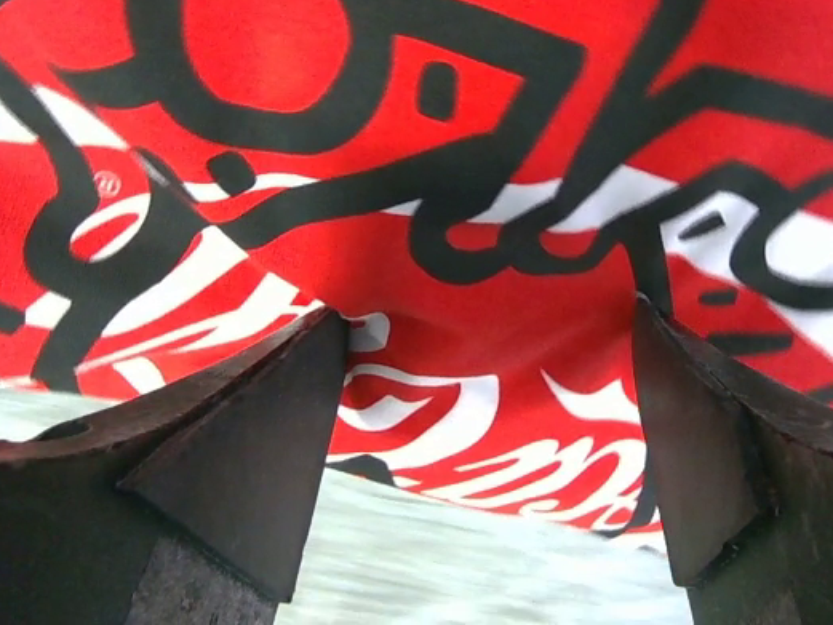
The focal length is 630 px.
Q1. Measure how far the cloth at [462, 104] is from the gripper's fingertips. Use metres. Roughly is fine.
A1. 0.06

